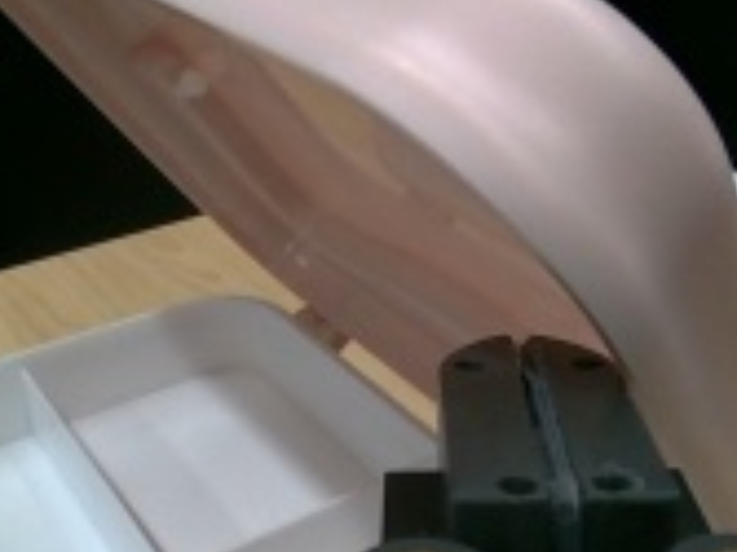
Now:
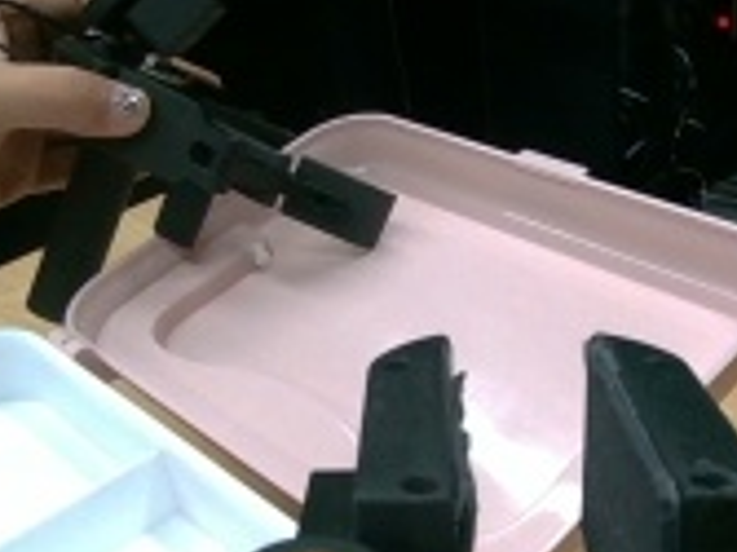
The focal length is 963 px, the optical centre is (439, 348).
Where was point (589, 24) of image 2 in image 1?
out of view
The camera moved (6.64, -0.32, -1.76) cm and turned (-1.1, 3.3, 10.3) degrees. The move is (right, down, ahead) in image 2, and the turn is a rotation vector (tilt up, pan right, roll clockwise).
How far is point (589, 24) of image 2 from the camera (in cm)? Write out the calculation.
Same point in image 1: out of view, so can't triangulate
Estimated depth ~ 162.4 cm
